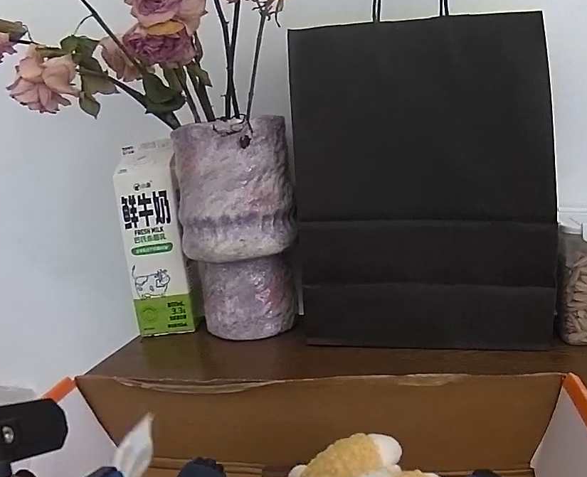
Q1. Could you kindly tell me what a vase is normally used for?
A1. A vase is normally used for holding and displaying flowers.

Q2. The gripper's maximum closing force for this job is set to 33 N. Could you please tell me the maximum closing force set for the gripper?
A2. It is 33 N.

Q3. I need to know: is the spot at (85, 121) nearer the camera than the spot at (317, 233) is?
A3. No.

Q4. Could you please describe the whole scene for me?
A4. A brown surface against a pale wall holds several items, including a carton, a textured vase of flowers, a black paper bag and part of a clear container. In front of it is an open cardboard box with orange edges, with a yellow and white plush item and other partly visible things near the bottom of the view.

Q5. Which is at a greater distance from the camera, the box at (325, 411) or the spot at (347, 84)?
A5. spot at (347, 84)

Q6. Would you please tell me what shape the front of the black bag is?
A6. The front of the black bag is roughly rectangular.

